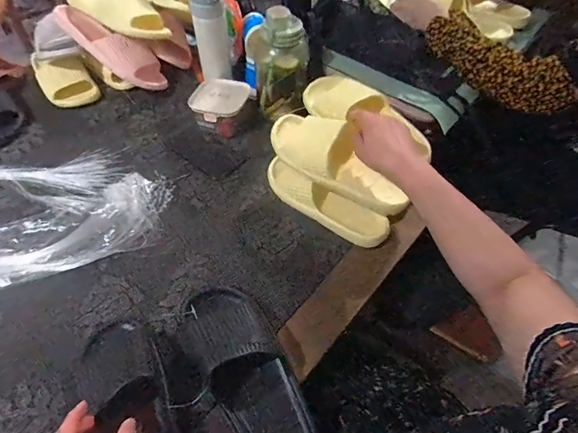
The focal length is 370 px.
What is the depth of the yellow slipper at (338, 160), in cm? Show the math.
Edge pixels: (275, 122), (409, 203)
True span across the line of sight ≈ 25.2 cm
Apparent span = √((409 − 275)² + (203 − 122)²) = 157 px
Depth = focal length × true span ÷ apparent span = 370 × 25.2 ÷ 157 = 59.4 cm
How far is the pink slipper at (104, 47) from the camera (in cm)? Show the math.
Edge pixels: (55, 18), (166, 78)
True span across the line of sight ≈ 27.2 cm
Apparent span = √((166 − 55)² + (78 − 18)²) = 126 px
Depth = focal length × true span ÷ apparent span = 370 × 27.2 ÷ 126 = 79.9 cm
